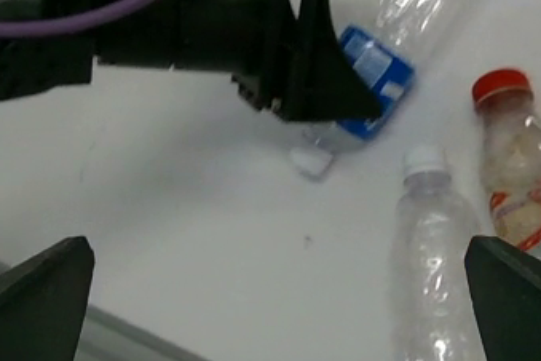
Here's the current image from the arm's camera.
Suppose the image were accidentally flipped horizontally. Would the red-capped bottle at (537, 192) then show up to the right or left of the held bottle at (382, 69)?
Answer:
Left
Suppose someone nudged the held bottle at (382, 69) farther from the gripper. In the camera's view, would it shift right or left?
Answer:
Right
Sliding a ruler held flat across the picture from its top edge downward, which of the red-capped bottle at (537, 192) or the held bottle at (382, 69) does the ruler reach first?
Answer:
The held bottle
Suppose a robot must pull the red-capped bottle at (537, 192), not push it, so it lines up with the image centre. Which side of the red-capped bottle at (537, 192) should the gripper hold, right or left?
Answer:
Left
